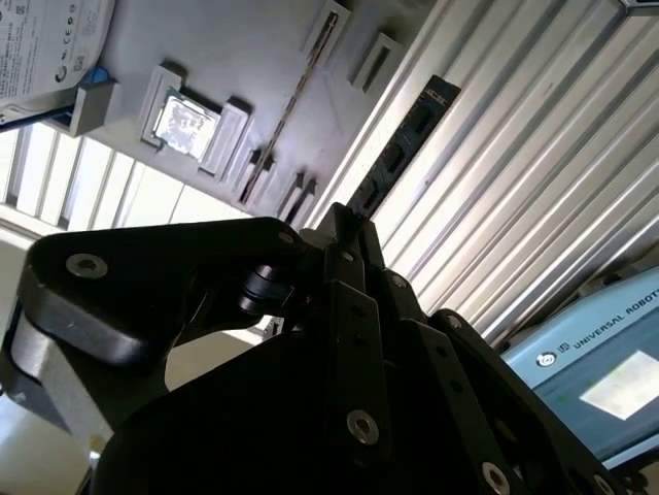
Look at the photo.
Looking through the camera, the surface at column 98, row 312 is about 6.6 cm away.
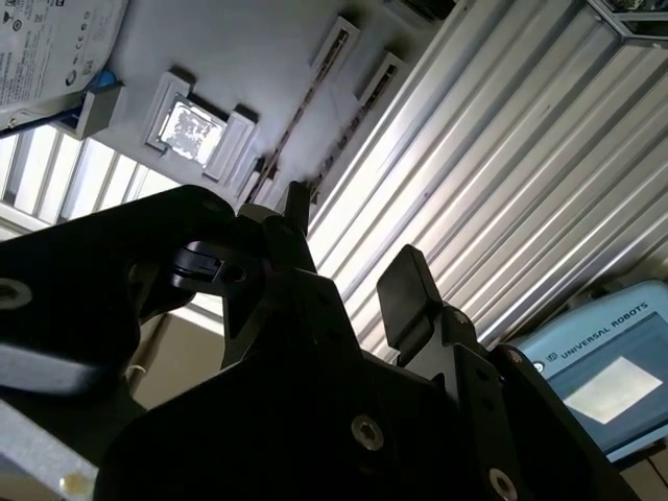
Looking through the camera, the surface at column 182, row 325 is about 39.5 cm away.
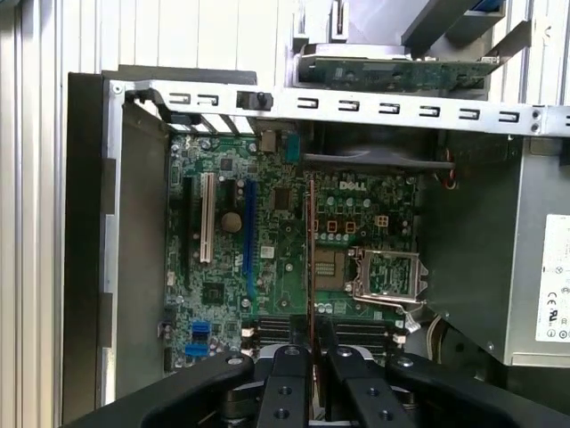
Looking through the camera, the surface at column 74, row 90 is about 18.7 cm away.
